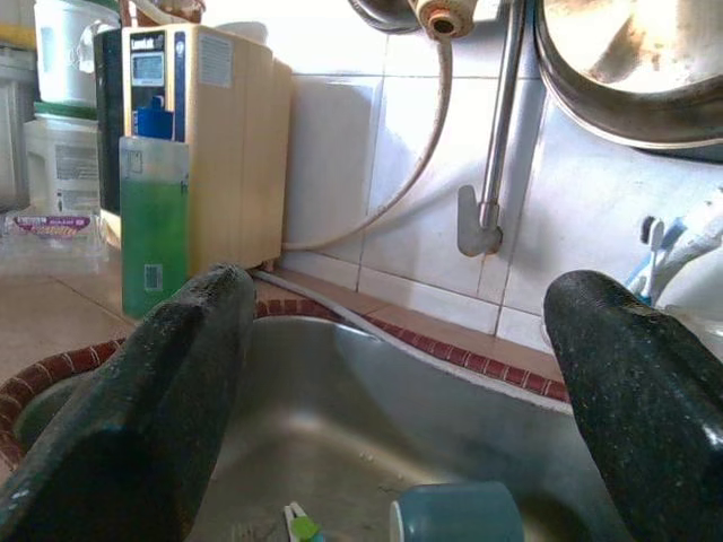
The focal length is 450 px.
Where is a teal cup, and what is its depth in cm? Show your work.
Position in the image: (456, 517)
Edge pixels: (390, 511), (519, 511)
Apparent span = 519 - 390 = 129 px
Actual span ≈ 10.6 cm
Distance = focal length * actual span / apparent span = 450 * 10.6 / 129 = 37.0 cm
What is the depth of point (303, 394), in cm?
54.4
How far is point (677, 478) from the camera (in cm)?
6.1
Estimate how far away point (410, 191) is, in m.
0.56
